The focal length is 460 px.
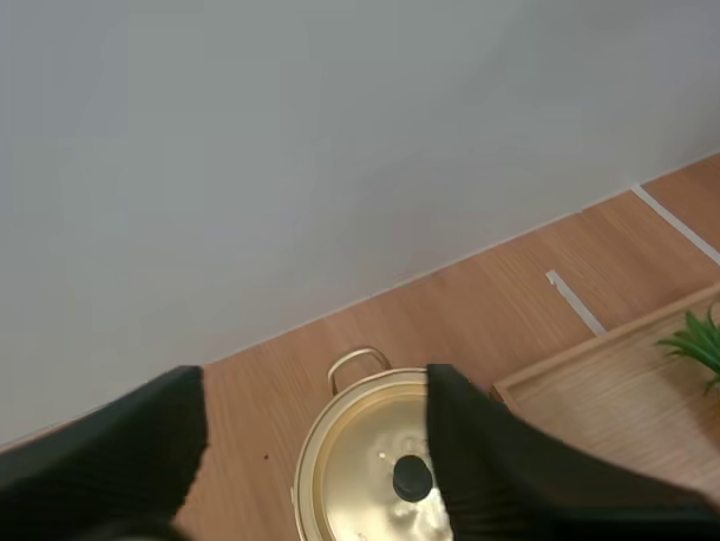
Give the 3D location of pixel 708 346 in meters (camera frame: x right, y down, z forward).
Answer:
(0.291, 0.064, 0.378)

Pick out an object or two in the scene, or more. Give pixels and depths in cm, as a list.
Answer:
- round golden metal pot [361, 483]: 33.0 cm

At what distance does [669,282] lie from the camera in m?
0.475

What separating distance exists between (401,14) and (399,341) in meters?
0.307

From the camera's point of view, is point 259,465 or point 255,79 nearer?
point 255,79

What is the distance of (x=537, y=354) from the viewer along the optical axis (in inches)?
17.64

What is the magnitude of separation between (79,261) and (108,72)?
0.144 meters

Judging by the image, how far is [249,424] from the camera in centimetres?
44.4

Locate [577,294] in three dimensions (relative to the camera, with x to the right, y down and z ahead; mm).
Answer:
(230, 26, 481)

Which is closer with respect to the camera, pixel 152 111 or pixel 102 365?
pixel 152 111

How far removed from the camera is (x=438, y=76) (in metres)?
0.314

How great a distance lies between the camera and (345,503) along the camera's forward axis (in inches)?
12.81

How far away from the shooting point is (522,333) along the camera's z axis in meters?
0.463

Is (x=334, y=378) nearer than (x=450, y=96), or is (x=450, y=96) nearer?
(x=450, y=96)

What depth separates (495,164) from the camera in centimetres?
41.7

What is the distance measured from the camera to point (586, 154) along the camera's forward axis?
0.462 metres

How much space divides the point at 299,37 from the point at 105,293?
238mm

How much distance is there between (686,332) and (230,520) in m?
0.434
